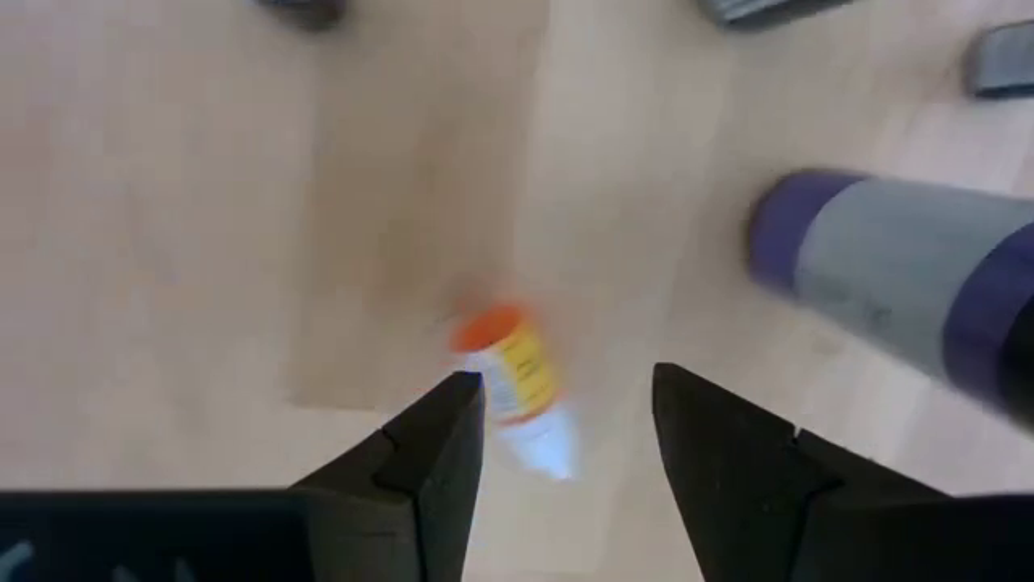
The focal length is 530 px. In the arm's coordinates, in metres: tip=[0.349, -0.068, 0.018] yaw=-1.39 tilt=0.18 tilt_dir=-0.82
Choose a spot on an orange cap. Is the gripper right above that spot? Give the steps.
Orange cap: at (490, 327)
Where the gripper would land: (553, 350)
Gap right in the picture ≈ -0.016 m
Gap up in the picture ≈ 0.008 m
Picture right, in the arm's axes = (cos(yaw), sin(yaw)) = (cos(-1.39), sin(-1.39)) = (0.180, -0.984)
Picture up, in the arm's axes = (-sin(yaw), cos(yaw)) = (0.984, 0.180)
Move = gap right × picture right + gap up × picture up = -0.016 × (0.180, -0.984) + 0.008 × (0.984, 0.180) = (0.005, 0.017) m
Target = tip + move = (0.349, -0.068) + (0.005, 0.017) = (0.354, -0.051) m
Distance to move = √(0.005² + 0.017²) = 0.018 m
Lined up (within 0.02 m)? 0.018 < 0.02, so yes
